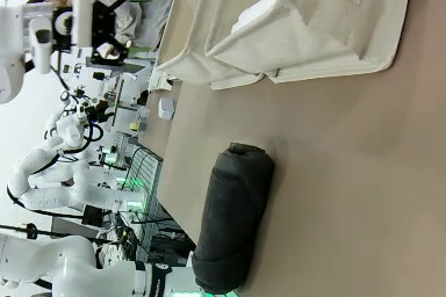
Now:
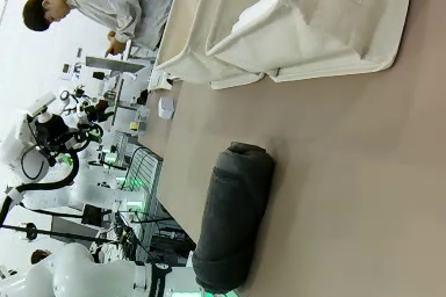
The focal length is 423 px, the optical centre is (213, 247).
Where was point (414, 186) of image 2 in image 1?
[412, 186]
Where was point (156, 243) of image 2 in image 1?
[156, 243]
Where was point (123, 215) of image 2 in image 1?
[123, 215]
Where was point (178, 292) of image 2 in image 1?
[178, 293]
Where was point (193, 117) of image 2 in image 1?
[193, 118]
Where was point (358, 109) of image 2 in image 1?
[357, 110]
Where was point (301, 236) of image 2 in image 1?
[300, 236]
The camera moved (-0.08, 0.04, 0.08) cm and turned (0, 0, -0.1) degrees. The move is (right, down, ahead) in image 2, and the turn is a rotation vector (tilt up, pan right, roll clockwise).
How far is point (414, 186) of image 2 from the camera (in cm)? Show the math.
In image 1: (412, 186)
Lens distortion: too large to triangulate
Depth by eye ≈ 32.9 cm
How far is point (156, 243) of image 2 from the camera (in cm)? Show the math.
In image 1: (156, 243)
Lens distortion: small
Without the rotation = (156, 243) rotated by (0, 0, 0.1) degrees = (156, 243)
Disparity in x = 156 − 156 = 0 px, too small to triangulate
Depth by eye ≈ 213.0 cm
